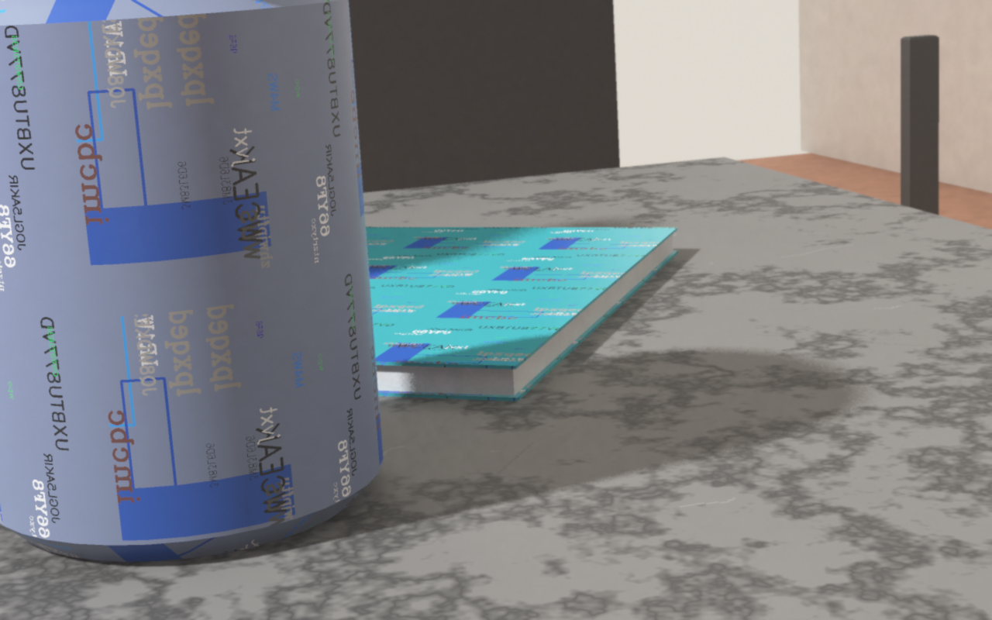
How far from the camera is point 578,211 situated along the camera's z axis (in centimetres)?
72.7

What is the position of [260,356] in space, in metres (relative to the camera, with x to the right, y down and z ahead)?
(-0.048, 0.009, 0.330)

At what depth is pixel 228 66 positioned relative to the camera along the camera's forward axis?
0.317m

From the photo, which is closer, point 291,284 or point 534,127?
point 291,284

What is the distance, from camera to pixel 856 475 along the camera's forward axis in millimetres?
365

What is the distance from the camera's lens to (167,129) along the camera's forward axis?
31.4 centimetres

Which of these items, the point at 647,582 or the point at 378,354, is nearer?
the point at 647,582

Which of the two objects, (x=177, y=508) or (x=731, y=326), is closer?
(x=177, y=508)

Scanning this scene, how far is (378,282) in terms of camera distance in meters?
0.553

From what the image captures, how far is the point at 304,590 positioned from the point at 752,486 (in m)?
0.105

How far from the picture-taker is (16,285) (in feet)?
1.066

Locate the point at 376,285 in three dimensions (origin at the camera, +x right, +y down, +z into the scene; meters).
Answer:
(-0.040, -0.008, 0.549)

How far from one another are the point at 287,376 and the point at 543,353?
0.466 ft

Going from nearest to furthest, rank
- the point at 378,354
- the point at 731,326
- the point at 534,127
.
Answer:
1. the point at 378,354
2. the point at 731,326
3. the point at 534,127

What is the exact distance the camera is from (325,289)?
341 millimetres

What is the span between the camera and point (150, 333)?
1.056 feet

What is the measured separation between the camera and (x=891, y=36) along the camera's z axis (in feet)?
16.181

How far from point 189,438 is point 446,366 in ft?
0.412

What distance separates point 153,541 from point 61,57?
98mm

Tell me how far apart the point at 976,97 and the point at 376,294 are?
14.061ft

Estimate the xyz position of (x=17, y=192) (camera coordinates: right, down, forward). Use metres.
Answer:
(-0.094, -0.023, 0.319)

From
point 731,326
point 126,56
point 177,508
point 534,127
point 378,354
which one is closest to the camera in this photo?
point 126,56

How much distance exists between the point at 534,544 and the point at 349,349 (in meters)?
0.058
